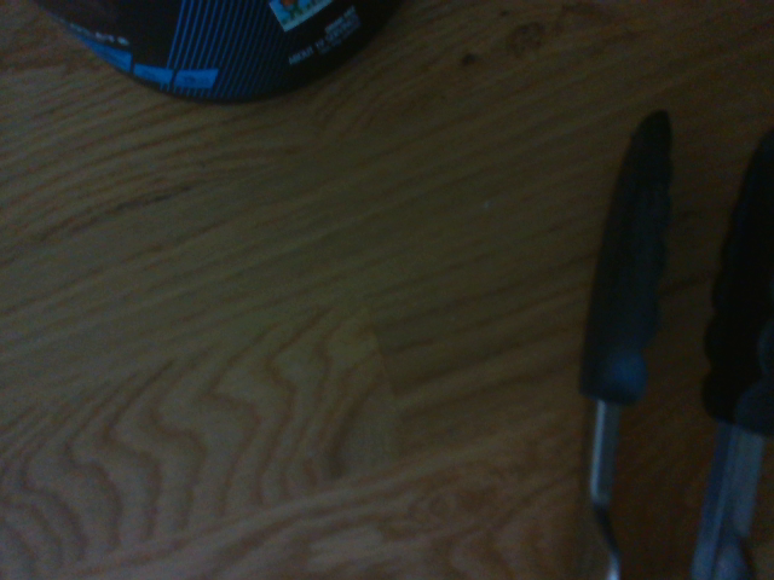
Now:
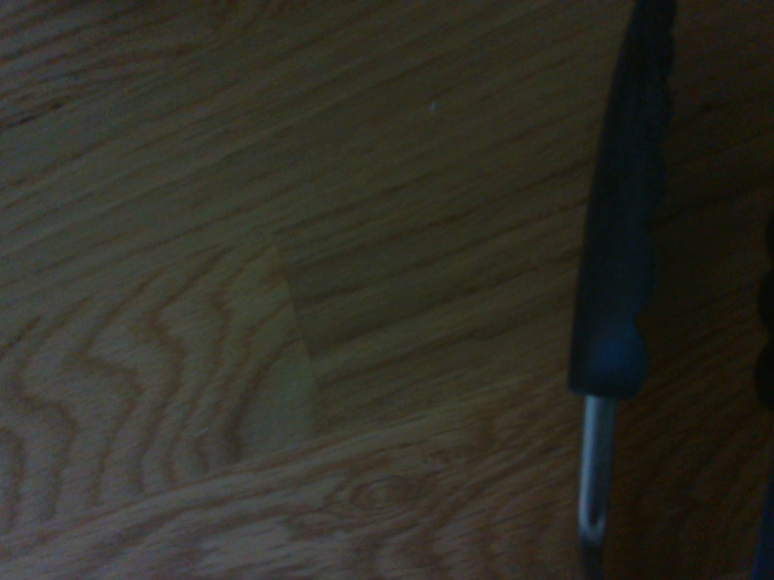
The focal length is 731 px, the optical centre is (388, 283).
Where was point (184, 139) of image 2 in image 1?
[292, 221]
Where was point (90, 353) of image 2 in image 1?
[215, 390]
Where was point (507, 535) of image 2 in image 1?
[551, 535]
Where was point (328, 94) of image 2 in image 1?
[409, 190]
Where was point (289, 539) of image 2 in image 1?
[380, 539]
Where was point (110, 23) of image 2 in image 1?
[230, 125]
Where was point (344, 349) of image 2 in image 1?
[423, 390]
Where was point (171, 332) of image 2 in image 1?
[282, 375]
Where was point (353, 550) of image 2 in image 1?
[431, 547]
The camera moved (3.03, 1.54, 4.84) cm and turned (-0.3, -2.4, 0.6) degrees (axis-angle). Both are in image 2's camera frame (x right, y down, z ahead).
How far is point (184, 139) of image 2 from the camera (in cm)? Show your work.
Match in image 1: (292, 221)
Lens distortion: small
Corrected for the turn = (292, 221) rotated by (0.3, 2.4, -0.6) degrees = (322, 218)
Disparity in x = 322 - 184 = 138 px
Pixels from centre = 322 - 388 = -66 px
Depth = (focal length * move right - pixels from centre * move ahead) / disparity = (731 * 3.03 - (-66) * 4.84) / 138 = (2214.93 - (-319.44)) / 138 = 2534.37 / 138 = 18.4 cm
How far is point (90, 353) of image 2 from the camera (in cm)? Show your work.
Match in image 1: (215, 390)
Lens distortion: small
Corrected for the turn = (215, 390) rotated by (0.3, 2.4, -0.6) degrees = (248, 387)
Disparity in x = 248 - 90 = 158 px
Pixels from centre = 248 - 388 = -140 px
Depth = (focal length * move right - pixels from centre * move ahead) / disparity = (731 * 3.03 - (-140) * 4.84) / 158 = (2214.93 - (-677.6)) / 158 = 2892.53 / 158 = 18.3 cm
